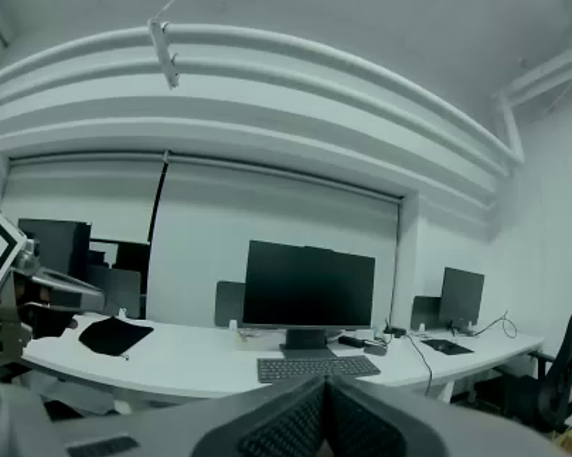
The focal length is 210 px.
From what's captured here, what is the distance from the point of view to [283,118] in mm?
1361

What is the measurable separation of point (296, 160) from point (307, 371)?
1.240m

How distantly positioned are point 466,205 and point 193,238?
2.290 m

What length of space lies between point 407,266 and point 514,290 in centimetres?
116.0

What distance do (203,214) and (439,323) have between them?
73.56 inches

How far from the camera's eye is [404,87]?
92.1 cm

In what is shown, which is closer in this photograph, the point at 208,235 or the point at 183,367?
the point at 183,367

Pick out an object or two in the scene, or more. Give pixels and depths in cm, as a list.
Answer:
- keyboard (315,367): 62.7 cm

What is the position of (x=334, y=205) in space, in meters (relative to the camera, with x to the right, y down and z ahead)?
(0.358, -0.175, 1.584)

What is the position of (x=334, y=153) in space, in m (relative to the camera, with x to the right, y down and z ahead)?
(0.314, -0.512, 1.415)

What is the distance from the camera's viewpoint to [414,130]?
1182 mm

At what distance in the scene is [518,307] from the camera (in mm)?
1115

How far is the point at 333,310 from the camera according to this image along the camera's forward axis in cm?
81.9

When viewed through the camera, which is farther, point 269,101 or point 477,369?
point 269,101

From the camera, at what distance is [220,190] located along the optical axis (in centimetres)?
149.5

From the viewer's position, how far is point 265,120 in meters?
1.400

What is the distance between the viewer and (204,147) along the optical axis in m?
1.407

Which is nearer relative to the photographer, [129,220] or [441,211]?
[129,220]
